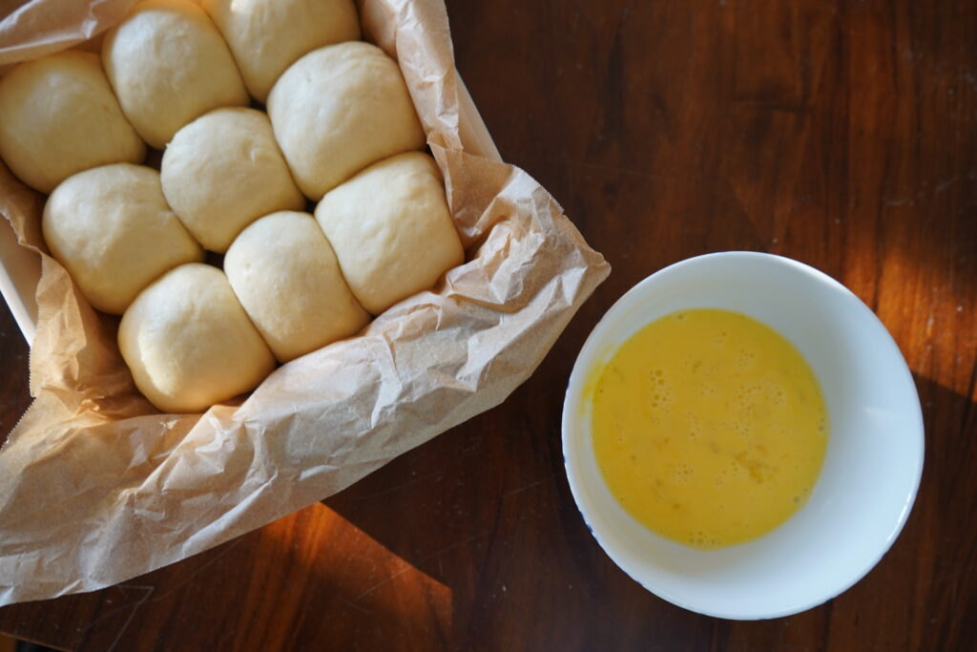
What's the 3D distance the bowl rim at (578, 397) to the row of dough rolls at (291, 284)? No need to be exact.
4 inches
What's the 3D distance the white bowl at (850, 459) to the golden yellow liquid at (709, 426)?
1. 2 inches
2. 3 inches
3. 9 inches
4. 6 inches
1. 2 inches
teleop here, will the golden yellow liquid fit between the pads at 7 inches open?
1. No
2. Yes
2. Yes
